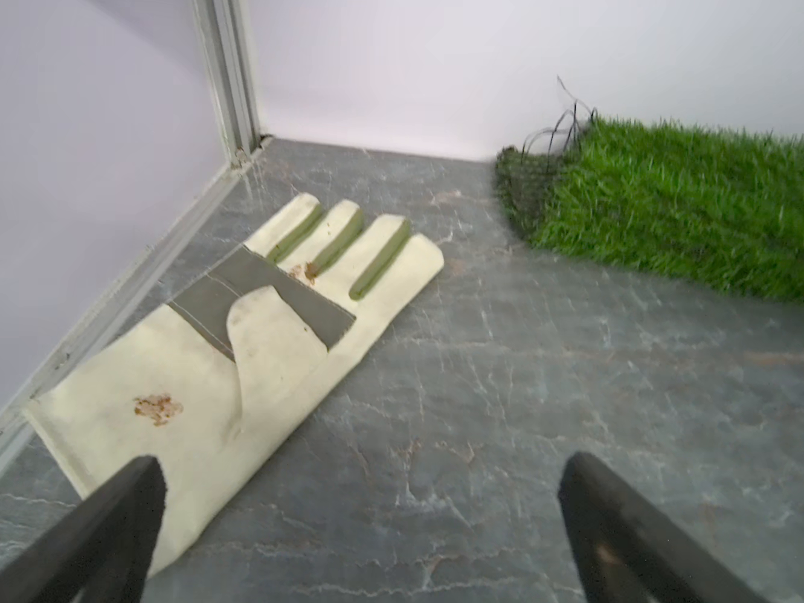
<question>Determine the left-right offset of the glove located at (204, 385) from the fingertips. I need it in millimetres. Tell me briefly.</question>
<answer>Something like 87 mm left.</answer>
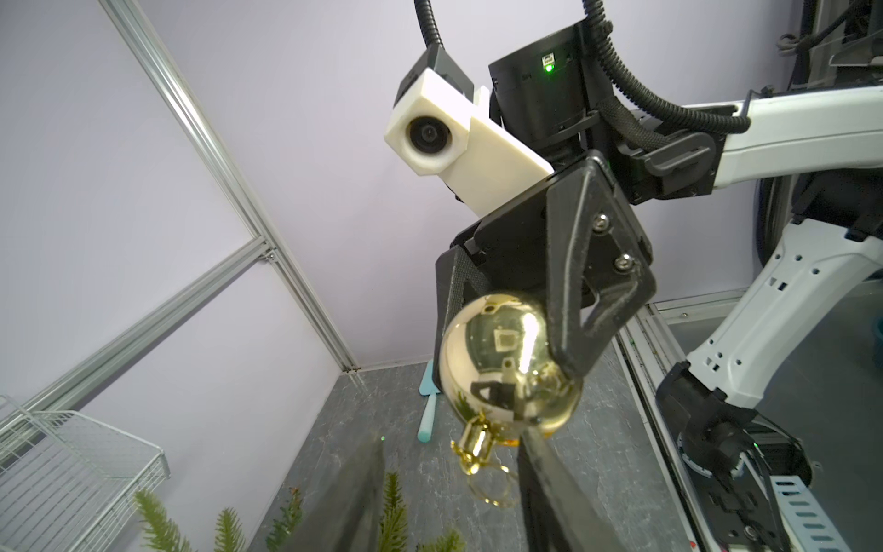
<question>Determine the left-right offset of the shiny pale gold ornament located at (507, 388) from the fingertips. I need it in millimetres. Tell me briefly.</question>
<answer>Something like 20 mm right.</answer>
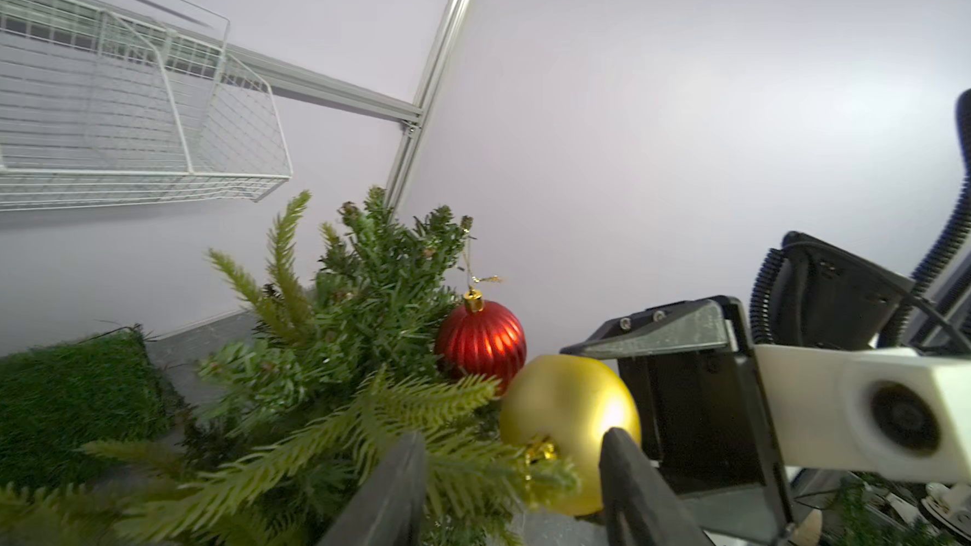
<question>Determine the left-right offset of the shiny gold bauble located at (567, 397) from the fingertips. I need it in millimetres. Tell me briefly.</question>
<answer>Something like 21 mm right.</answer>
